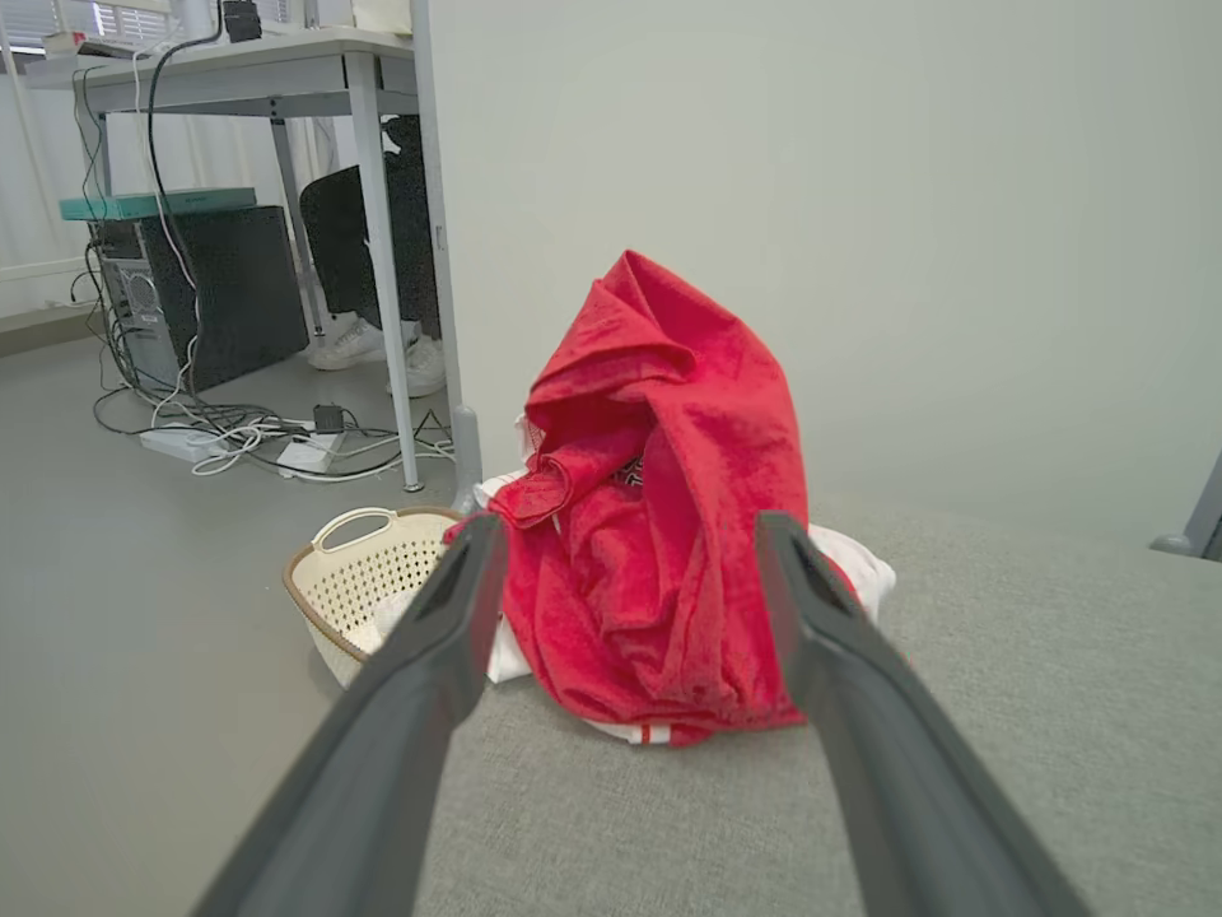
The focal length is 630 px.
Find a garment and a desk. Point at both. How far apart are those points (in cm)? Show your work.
Garment: at (657, 510), depth: about 24.8 cm
Desk: at (252, 77), depth: about 114.1 cm
Difference across the image: about 108.7 cm
Depth difference = 114.1 - 24.8 = 89.3 cm
Distance = sqrt(difference across the image^2 + depth difference^2) = sqrt(108.7^2 + 89.3^2) = 140.7 cm
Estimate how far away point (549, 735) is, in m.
0.27
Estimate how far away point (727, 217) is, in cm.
74.8
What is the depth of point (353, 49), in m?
1.00
